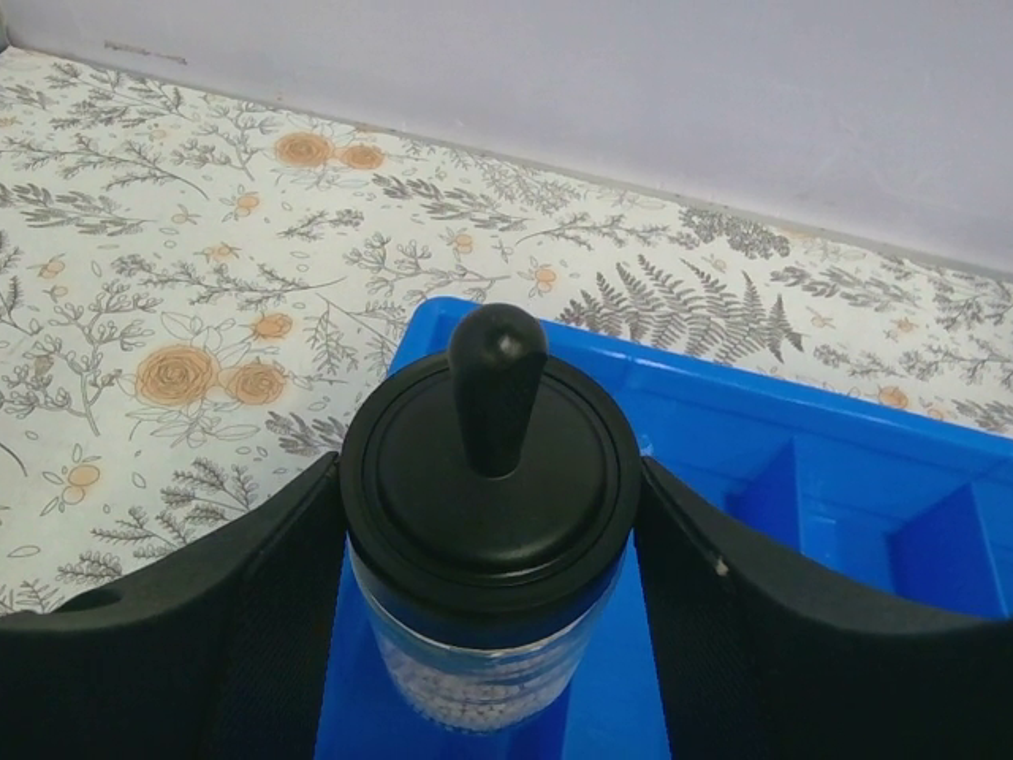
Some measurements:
> Tell me how wide the black domed lid located at (489, 475) is. I need it in metres. No need to be exact.
0.06 meters
> How far away does the blue tray located at (937, 534) sit from the point where this was shot, in metres? No need to be exact.
0.31 meters
